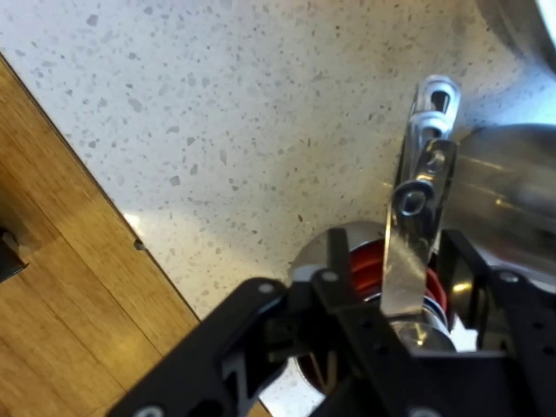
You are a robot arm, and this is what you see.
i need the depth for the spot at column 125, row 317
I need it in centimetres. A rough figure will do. 124
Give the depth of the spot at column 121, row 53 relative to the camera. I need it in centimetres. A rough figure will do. 19
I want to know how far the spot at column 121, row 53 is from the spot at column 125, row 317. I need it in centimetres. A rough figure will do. 117
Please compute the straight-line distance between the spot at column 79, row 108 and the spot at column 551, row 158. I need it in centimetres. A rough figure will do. 20
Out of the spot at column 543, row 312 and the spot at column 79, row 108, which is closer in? spot at column 543, row 312
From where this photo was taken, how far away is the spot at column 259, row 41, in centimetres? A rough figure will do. 20
